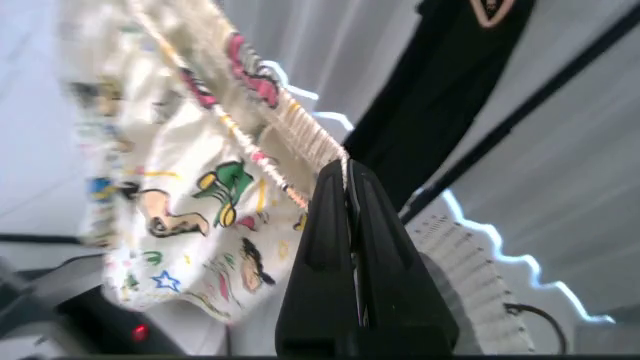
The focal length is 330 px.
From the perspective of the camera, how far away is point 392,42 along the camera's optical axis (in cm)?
114.6

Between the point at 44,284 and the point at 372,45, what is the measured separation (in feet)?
3.844

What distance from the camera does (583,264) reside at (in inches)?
47.21

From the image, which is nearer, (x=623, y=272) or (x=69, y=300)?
(x=69, y=300)

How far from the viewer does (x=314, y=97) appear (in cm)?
147.6

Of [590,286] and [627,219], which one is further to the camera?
[590,286]

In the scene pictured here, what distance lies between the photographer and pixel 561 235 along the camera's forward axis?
1.183m

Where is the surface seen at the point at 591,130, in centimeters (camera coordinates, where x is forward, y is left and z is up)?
(94.4, -80.9, 14.8)

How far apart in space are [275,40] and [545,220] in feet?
4.300

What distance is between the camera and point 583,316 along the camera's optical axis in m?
1.274

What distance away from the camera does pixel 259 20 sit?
4.538 feet

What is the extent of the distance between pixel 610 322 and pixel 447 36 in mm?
1387

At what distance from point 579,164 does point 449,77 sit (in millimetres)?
857

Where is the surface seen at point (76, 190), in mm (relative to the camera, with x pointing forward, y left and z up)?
(965, 728, -30)

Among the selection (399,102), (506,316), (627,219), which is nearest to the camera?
(399,102)

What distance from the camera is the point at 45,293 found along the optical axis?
24.36 inches

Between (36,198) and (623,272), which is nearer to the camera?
(36,198)

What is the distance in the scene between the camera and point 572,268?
4.059 feet

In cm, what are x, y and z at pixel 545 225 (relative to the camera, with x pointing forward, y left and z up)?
(120.0, -85.3, -16.8)

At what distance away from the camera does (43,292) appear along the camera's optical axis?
2.035ft

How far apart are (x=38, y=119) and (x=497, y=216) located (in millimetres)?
1699

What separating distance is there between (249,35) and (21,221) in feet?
3.604

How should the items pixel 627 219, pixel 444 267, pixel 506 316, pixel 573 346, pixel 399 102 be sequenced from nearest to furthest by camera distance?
pixel 399 102 < pixel 506 316 < pixel 444 267 < pixel 627 219 < pixel 573 346
